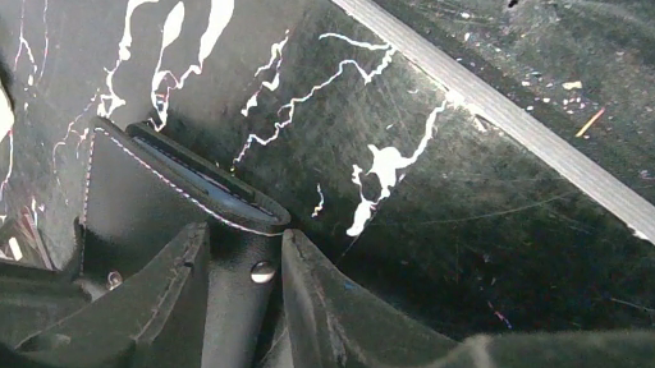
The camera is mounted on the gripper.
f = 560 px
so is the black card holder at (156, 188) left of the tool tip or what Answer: yes
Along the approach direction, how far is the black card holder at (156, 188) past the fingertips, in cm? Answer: 1.8 cm
